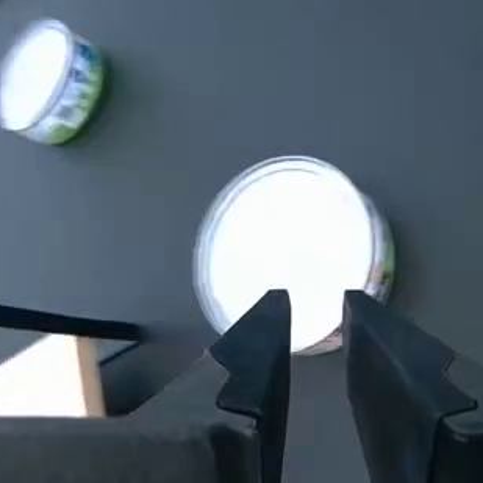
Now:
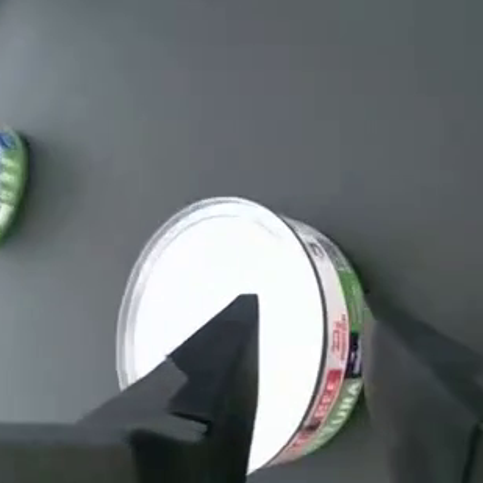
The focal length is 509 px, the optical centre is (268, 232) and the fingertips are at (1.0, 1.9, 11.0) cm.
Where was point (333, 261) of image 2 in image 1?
[383, 229]
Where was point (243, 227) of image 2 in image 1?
[316, 187]
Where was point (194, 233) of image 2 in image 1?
[274, 180]
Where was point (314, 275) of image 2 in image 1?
[370, 235]
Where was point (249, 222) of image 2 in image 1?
[321, 185]
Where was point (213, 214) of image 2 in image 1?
[292, 167]
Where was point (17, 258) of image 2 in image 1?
[85, 161]
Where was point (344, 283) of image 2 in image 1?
[387, 247]
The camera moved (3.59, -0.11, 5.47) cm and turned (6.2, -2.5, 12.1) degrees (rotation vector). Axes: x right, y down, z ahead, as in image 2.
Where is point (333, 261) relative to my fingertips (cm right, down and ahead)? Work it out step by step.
Same point in image 1: (383, 229)
Lens distortion: small
Corrected for the turn = (383, 229) rotated by (-6.2, 2.5, -12.1) degrees = (409, 257)
Parallax in x = 409 − 333 = 76 px
Pixels from centre = 409 − 268 = 141 px
Depth = (focal length × move right − pixels from centre × move ahead) / parallax = (509 × 3.59 − 141 × 5.47) / 76 = (1827.31 − 771.27) / 76 = 1056.04 / 76 = 13.9 cm
Right of the camera = (x − centre x) × depth / focal length = (333 − 268) × 13.9 / 509 = 1.8 cm
Down from the camera = (y − centre y) × depth / focal length = (261 − 232) × 13.9 / 509 = 0.8 cm
From the fingertips = (right, down, depth) − fingertips = (1.8, 0.8, 13.9) − (1.0, 1.9, 11.0) = (0.8, -1.1, 2.9) cm
Would the fingertips close on that exact spot? no
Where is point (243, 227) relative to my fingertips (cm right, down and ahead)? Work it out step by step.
Same point in image 1: (316, 187)
Lens distortion: small
Corrected for the turn = (316, 187) rotated by (-6.2, 2.5, -12.1) degrees = (333, 230)
Parallax in x = 333 − 243 = 90 px
Pixels from centre = 333 − 268 = 65 px
Depth = (focal length × move right − pixels from centre × move ahead) / parallax = (509 × 3.59 − 65 × 5.47) / 90 = (1827.31 − 355.55) / 90 = 1471.76 / 90 = 16.4 cm
Right of the camera = (x − centre x) × depth / focal length = (243 − 268) × 16.4 / 509 = -0.8 cm
Down from the camera = (y − centre y) × depth / focal length = (227 − 232) × 16.4 / 509 = -0.2 cm
From the fingertips = (right, down, depth) − fingertips = (-0.8, -0.2, 16.4) − (1.0, 1.9, 11.0) = (-1.8, -2.1, 5.4) cm
Would the fingertips close on that exact spot? no
